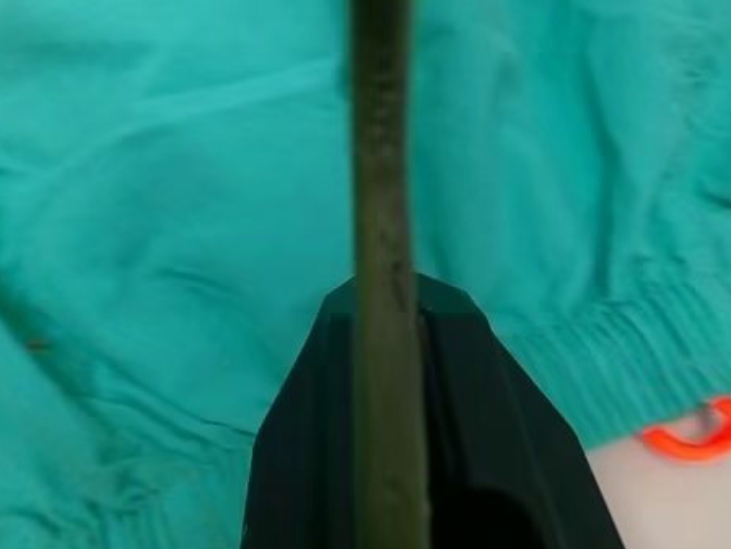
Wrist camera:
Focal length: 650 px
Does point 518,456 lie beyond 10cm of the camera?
No.

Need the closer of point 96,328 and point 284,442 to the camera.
Point 284,442.

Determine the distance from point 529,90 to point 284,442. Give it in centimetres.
8cm.

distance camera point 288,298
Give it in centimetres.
11cm.

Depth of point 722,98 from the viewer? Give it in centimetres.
13cm.

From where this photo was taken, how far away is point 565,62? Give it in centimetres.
12cm.

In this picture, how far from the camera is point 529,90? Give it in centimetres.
12cm.

